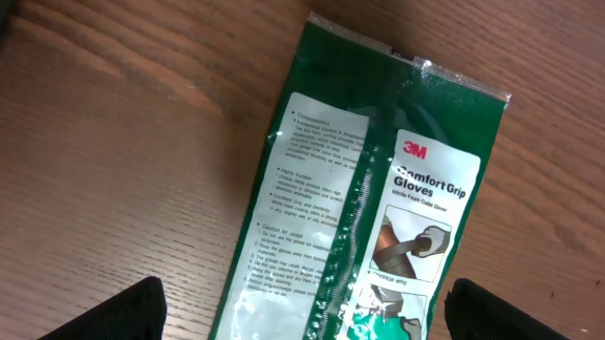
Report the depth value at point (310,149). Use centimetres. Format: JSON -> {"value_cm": 20.2}
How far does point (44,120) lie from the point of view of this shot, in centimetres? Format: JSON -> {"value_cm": 19.1}
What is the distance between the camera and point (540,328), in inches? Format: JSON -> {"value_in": 2.5}
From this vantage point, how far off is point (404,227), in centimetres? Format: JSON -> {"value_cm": 20.4}
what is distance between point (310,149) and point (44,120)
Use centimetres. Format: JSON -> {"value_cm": 15.2}
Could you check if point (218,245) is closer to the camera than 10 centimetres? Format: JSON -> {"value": false}
